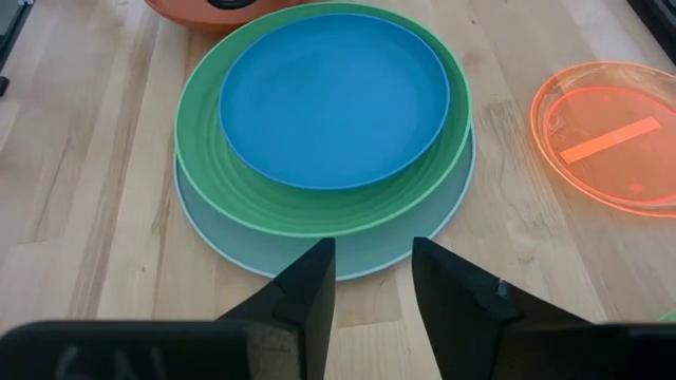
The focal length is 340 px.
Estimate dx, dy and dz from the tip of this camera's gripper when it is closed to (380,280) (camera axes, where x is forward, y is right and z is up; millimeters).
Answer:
(148, 20, -48)

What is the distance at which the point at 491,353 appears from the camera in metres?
0.061

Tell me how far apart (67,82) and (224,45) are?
0.682 ft

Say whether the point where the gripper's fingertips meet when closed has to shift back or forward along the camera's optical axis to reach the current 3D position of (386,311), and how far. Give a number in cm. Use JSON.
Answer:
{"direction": "forward", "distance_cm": 14.0}

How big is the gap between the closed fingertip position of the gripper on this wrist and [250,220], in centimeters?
15.8

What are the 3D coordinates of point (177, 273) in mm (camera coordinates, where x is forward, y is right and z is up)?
(270, -129, -65)

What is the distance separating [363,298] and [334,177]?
9.4 cm

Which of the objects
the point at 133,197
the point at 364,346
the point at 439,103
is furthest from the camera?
the point at 133,197

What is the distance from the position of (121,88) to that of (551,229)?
0.442 m

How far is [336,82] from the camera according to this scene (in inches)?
12.24

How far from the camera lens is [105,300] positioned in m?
0.265

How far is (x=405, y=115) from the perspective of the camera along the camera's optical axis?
285 mm

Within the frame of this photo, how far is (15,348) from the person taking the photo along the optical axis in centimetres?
3.5

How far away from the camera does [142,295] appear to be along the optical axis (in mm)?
265

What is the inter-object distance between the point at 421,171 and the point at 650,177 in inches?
7.54

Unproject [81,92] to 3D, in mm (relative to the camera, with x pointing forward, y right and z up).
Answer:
(373, -285, 111)

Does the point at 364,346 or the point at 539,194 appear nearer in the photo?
the point at 364,346

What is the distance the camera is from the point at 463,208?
278mm

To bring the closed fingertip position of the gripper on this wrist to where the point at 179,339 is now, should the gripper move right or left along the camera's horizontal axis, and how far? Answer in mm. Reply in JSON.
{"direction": "left", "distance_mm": 27}

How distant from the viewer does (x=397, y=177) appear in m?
0.267

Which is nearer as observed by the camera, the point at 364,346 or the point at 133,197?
the point at 364,346

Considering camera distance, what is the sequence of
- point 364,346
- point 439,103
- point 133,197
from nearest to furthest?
point 364,346
point 439,103
point 133,197

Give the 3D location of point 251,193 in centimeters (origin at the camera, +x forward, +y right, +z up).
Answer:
(28.2, -7.3, -0.1)

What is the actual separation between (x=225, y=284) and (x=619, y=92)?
0.390 metres

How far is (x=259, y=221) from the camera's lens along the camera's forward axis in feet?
0.821

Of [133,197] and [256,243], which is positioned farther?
[133,197]

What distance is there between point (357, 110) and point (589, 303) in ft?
0.750
